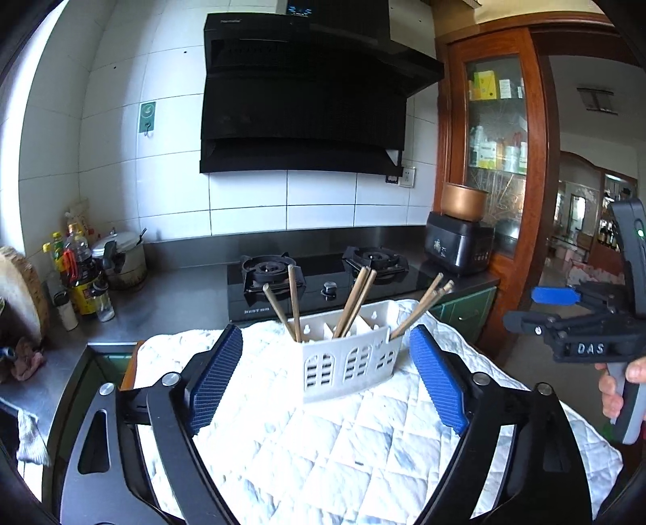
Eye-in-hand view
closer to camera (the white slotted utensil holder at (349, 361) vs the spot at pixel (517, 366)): the white slotted utensil holder at (349, 361)
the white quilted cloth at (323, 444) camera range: 11.5 inches
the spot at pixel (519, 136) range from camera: 31.2 inches
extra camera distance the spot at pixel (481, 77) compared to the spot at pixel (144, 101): 7.9 inches
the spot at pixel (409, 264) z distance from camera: 42.0 inches
